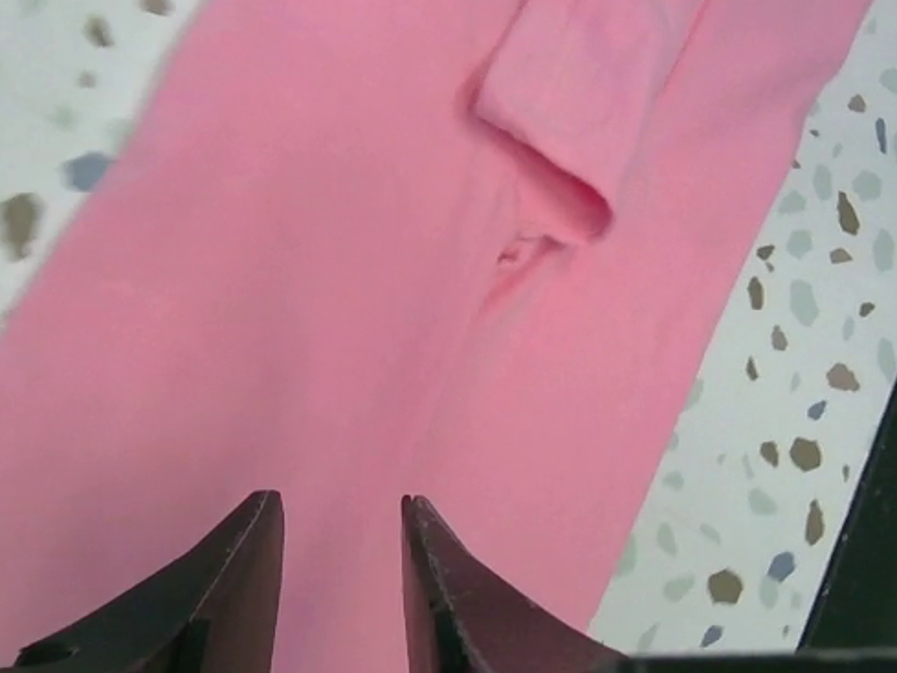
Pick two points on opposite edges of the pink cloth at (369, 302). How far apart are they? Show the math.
Actual span ≈ 22.0 cm
Edges: (127, 149), (648, 480)
Span in the image = √((648 - 127)² + (480 - 149)²) = 617 px
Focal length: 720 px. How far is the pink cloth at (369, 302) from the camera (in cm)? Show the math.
Depth = focal length · actual span / span in the image = 720 · 22.0 / 617 = 25.7 cm
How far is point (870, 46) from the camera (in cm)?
32.8
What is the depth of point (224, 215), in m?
0.22
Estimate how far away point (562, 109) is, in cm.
25.3
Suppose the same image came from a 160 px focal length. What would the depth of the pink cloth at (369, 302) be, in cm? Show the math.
Depth = focal length · actual span / span in the image = 160 · 22.0 / 617 = 5.7 cm
